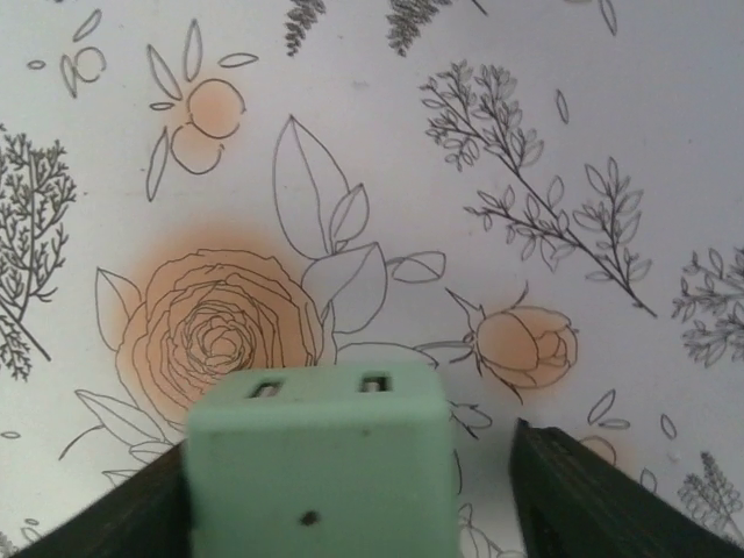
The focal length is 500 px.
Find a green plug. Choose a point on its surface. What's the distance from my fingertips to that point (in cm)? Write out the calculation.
Where the fingertips would meet: at (377, 461), depth ~ 9.5 cm
Green plug: at (319, 444), depth ~ 7.2 cm
Ahead = object depth - fingertip depth = 7.2 - 9.5 = -2.3 cm
Right of the fingertips ~ -0.9 cm
Down from the fingertips ~ -1.1 cm
Distance = sqrt(ahead**2 + right**2 + down**2) = sqrt((-2.3)**2 + (-0.9)**2 + (-1.1)**2) = 2.7 cm
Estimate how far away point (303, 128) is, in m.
0.090
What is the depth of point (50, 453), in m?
0.099
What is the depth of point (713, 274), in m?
0.091
